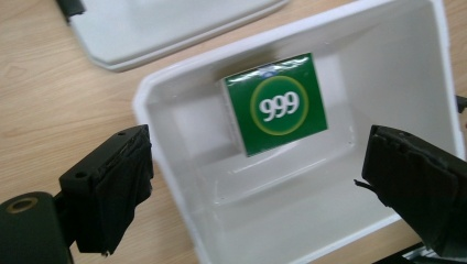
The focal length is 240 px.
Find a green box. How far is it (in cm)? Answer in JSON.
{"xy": [273, 92], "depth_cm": 21.6}
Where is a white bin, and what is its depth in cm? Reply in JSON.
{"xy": [274, 207], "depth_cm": 29.3}
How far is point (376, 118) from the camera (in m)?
0.295
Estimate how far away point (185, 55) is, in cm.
27.4
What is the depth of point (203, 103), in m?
0.284
